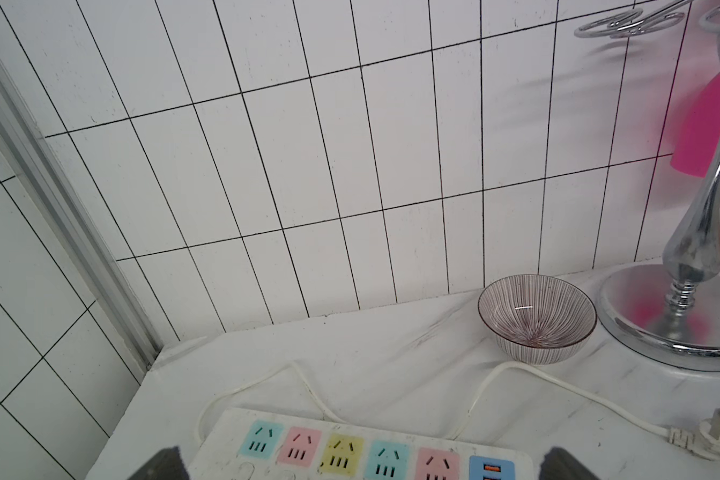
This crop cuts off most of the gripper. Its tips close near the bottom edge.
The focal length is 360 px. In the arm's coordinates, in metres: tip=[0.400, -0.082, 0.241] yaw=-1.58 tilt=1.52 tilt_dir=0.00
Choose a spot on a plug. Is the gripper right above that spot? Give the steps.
Plug: pixel (719, 442)
Going straight down, the gripper lands: below the picture
Offset right in the picture ≈ 0.244 m
Offset up in the picture ≈ 0.112 m
Picture right, in the arm's axes = (cos(yaw), sin(yaw)) = (cos(-1.58), sin(-1.58)) = (-0.009, -1.000)
Picture up, in the arm's axes = (-sin(yaw), cos(yaw)) = (1.000, -0.009)
Move = offset right * picture right + offset up * picture up = 0.244 * (-0.009, -1.000) + 0.112 * (1.000, -0.009) = (0.110, -0.245) m
New position = tip + move = (0.400, -0.082) + (0.110, -0.245) = (0.510, -0.327) m
Length of the move = sqrt(0.110^2 + (-0.245)^2) = 0.269 m
Lined up (within 0.02 m)? 0.269 >= 0.02, so no
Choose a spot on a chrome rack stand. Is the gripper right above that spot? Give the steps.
Chrome rack stand: pixel (676, 313)
Going straight down, the gripper lands: below the picture
Offset right in the picture ≈ 0.305 m
Offset up in the picture ≈ 0.238 m
Picture right, in the arm's axes = (cos(yaw), sin(yaw)) = (cos(-1.58), sin(-1.58)) = (-0.009, -1.000)
Picture up, in the arm's axes = (-sin(yaw), cos(yaw)) = (1.000, -0.009)
Move = offset right * picture right + offset up * picture up = 0.305 * (-0.009, -1.000) + 0.238 * (1.000, -0.009) = (0.235, -0.307) m
New position = tip + move = (0.400, -0.082) + (0.235, -0.307) = (0.635, -0.389) m
Length of the move = sqrt(0.235^2 + (-0.307)^2) = 0.387 m
Lined up (within 0.02 m)? 0.387 >= 0.02, so no
